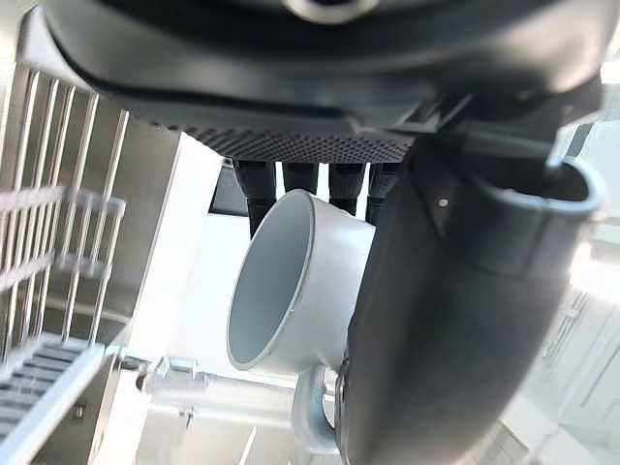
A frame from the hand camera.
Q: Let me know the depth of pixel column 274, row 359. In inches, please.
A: 3.8 inches
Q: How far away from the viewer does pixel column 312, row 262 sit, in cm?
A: 9.4 centimetres
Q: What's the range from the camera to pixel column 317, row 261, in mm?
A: 95 millimetres
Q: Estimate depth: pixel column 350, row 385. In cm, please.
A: 7.2 centimetres
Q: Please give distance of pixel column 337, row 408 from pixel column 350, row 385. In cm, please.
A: 1.4 centimetres
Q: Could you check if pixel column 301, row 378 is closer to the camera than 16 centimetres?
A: Yes
